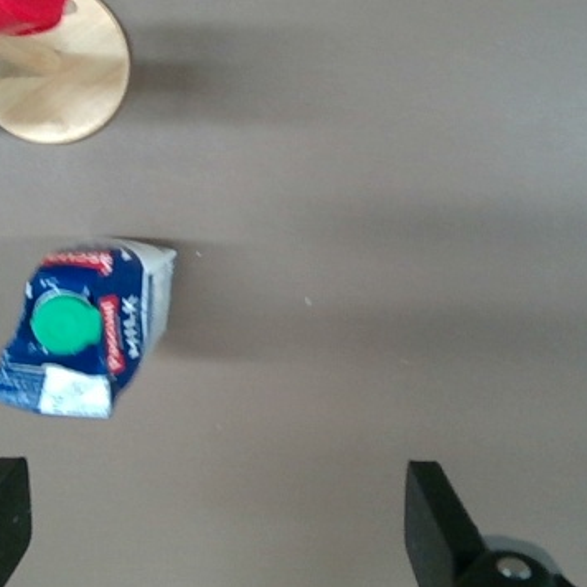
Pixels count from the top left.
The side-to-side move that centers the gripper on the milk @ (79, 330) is 8.5 centimetres left.
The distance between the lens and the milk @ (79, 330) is 34.2 centimetres.
